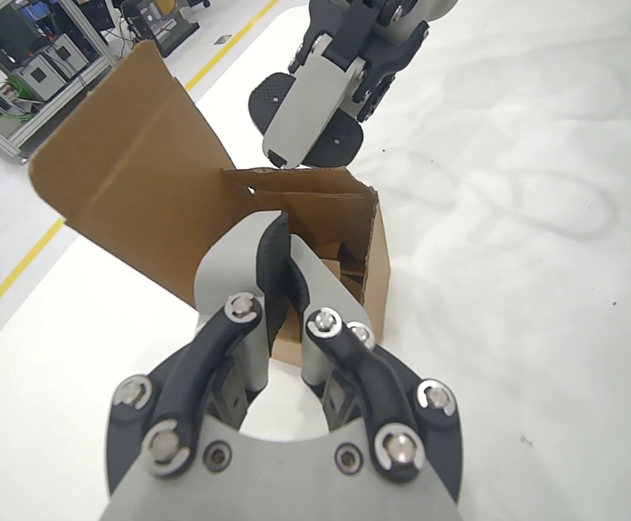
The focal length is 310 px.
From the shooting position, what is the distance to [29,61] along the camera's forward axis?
1.930m

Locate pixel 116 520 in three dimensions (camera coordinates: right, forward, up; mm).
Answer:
(-34, 49, -45)

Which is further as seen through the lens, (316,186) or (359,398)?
(316,186)

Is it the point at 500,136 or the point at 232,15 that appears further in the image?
the point at 232,15

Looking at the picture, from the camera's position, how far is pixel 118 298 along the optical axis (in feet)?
0.953

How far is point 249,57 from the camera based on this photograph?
0.465 metres

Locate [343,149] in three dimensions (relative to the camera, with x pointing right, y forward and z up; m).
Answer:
(0.014, 0.153, 0.055)

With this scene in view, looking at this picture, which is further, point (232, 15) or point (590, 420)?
point (232, 15)

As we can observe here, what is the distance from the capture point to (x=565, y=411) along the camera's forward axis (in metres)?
0.166

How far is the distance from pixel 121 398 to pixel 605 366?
224mm

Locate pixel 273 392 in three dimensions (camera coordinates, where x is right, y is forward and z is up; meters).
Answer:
(-0.028, 0.209, -0.088)

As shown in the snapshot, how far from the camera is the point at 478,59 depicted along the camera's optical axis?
31.5 centimetres

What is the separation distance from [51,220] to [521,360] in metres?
2.167

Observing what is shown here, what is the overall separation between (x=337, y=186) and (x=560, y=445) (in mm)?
170

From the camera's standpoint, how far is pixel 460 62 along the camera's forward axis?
32.1 centimetres

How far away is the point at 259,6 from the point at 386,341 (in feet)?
9.989

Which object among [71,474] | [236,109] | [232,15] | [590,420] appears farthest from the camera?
[232,15]

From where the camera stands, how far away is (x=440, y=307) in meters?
0.209

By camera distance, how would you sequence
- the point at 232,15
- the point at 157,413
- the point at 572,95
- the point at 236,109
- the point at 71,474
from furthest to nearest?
the point at 232,15 > the point at 236,109 > the point at 572,95 > the point at 71,474 > the point at 157,413

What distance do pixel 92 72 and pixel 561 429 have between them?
3331mm

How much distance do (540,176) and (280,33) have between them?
45.5 cm

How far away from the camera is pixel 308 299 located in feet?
0.319

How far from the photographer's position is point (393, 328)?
21.0 cm
